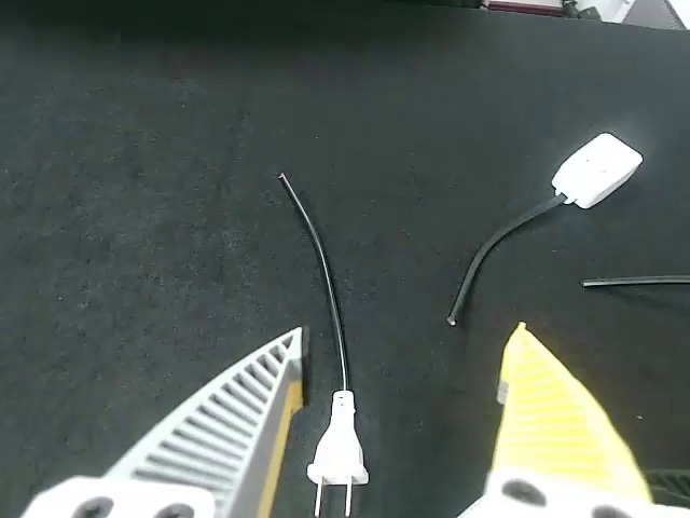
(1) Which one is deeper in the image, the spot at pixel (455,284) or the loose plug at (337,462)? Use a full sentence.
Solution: Between the loose plug at (337,462) and the spot at pixel (455,284), the object deeper in the scene is the spot at pixel (455,284).
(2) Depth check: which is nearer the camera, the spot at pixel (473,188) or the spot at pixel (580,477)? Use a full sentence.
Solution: Checking the spot at pixel (473,188) against the spot at pixel (580,477), the one with less depth is the spot at pixel (580,477).
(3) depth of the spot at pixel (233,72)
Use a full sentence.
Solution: The distance from the camera to the spot at pixel (233,72) is 329 mm.
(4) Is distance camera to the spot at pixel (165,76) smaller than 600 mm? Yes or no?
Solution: yes
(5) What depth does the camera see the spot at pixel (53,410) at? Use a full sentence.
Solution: The depth at the spot at pixel (53,410) is 216 mm.
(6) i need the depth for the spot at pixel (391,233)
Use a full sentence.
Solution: In camera coordinates, the spot at pixel (391,233) has a depth of 273 mm.
